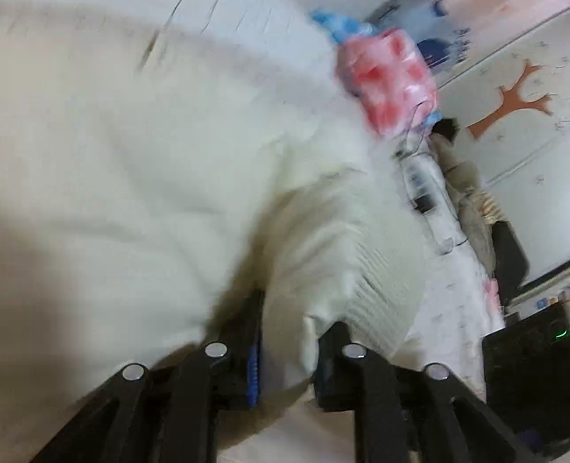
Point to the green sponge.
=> Not in frame
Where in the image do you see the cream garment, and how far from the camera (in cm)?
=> (151, 150), 15.2 cm
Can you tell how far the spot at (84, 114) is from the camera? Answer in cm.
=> About 12.8 cm
